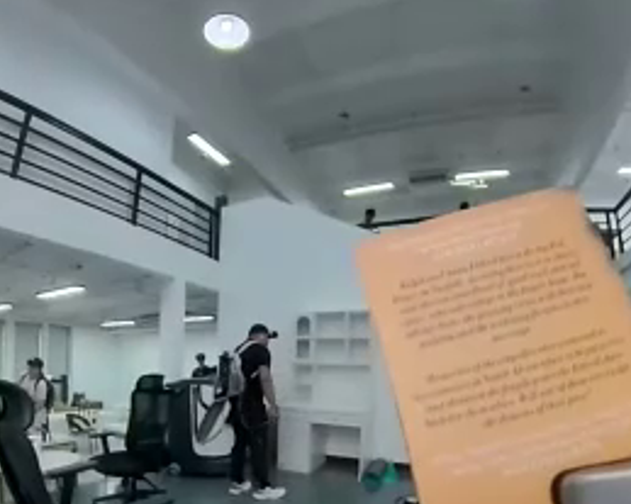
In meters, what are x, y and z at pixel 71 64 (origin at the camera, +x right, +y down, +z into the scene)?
(-2.516, -2.199, 3.533)

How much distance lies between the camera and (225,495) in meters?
2.611

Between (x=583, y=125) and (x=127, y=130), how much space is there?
6.718m

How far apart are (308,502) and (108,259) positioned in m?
3.046

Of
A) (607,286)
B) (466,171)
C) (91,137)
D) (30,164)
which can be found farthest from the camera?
(466,171)

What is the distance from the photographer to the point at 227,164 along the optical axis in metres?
7.312

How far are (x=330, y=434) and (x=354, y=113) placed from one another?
18.338 ft

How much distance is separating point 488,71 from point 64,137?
5973 mm

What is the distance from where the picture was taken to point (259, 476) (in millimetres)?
2767

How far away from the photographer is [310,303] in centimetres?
432.8

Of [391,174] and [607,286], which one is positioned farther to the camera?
[391,174]

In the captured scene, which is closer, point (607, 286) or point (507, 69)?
point (607, 286)

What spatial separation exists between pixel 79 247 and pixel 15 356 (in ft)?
13.938

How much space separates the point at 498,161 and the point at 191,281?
6845mm

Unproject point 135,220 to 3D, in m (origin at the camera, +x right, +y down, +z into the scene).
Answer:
(-2.035, -0.441, 4.025)

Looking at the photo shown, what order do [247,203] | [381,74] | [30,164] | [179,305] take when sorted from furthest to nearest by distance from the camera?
1. [381,74]
2. [247,203]
3. [179,305]
4. [30,164]

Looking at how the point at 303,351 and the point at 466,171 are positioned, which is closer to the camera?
the point at 303,351

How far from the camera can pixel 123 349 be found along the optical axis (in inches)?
289.92

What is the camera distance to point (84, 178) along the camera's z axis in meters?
3.571

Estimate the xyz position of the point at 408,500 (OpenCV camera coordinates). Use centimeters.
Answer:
(76.5, 184.9, 234.6)

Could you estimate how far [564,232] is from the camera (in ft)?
0.809

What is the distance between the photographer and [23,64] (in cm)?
296.9

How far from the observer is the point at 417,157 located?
7940 millimetres
